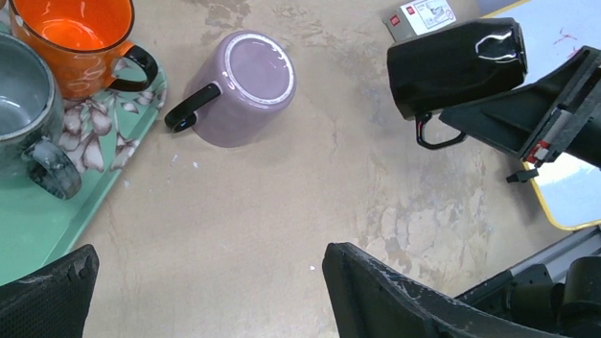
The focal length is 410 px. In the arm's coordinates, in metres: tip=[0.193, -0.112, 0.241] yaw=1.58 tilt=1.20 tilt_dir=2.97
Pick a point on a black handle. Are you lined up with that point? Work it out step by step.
Black handle: at (179, 120)
Going straight down, the gripper lands at: (114, 292)
Error right in the picture: about 0.036 m
Error up in the picture: about 0.148 m
Picture right, in the arm's axes = (cos(yaw), sin(yaw)) = (cos(1.58), sin(1.58)) = (-0.009, 1.000)
Picture up, in the arm's axes = (-sin(yaw), cos(yaw)) = (-1.000, -0.009)
Move = error right * picture right + error up * picture up = 0.036 * (-0.009, 1.000) + 0.148 * (-1.000, -0.009) = (-0.148, 0.035) m
Goal = tip + move = (0.193, -0.112) + (-0.148, 0.035) = (0.045, -0.077) m
Distance to move = sqrt((-0.148)^2 + 0.035^2) = 0.152 m
Lined up (within 0.02 m)? 0.152 >= 0.02, so no
